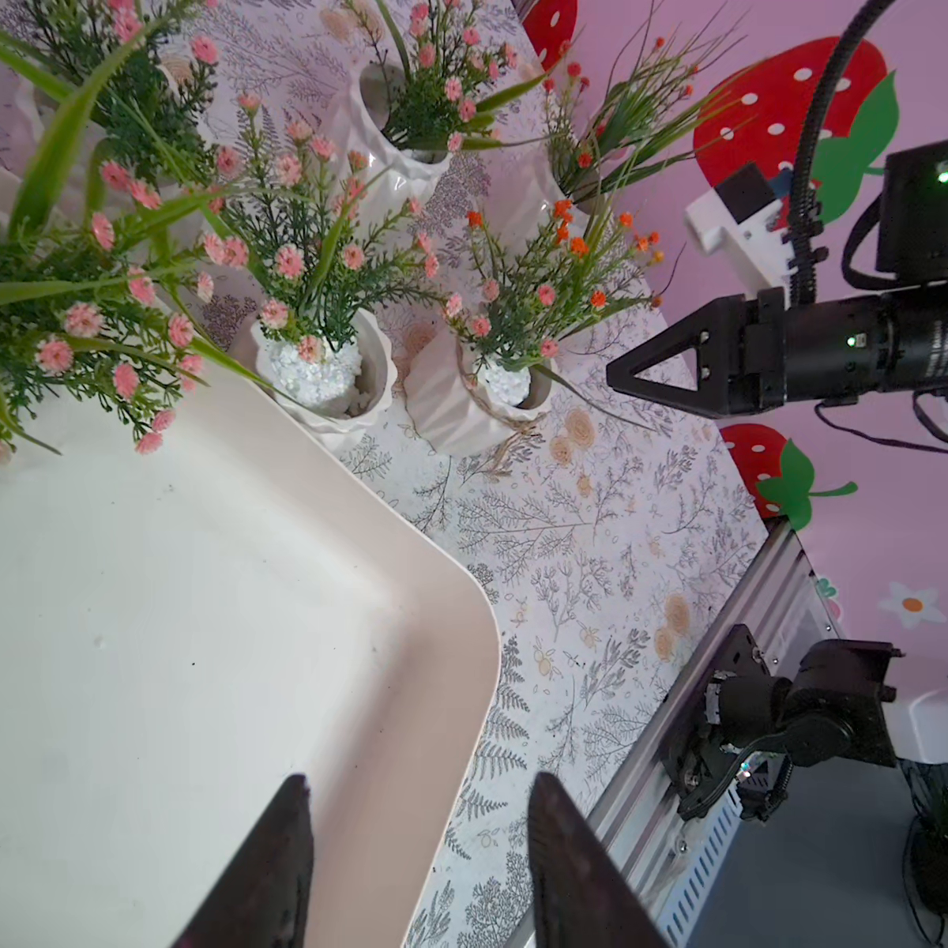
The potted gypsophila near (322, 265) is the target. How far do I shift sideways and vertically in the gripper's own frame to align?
Left 4.4 cm, then up 6.7 cm
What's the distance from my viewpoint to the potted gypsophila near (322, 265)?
Around 22.0 cm
